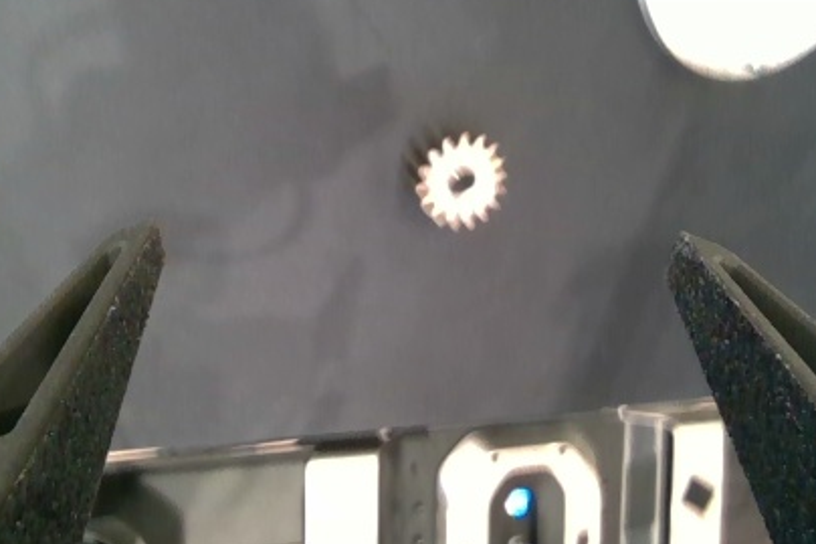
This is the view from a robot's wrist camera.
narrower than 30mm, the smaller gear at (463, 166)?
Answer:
nope
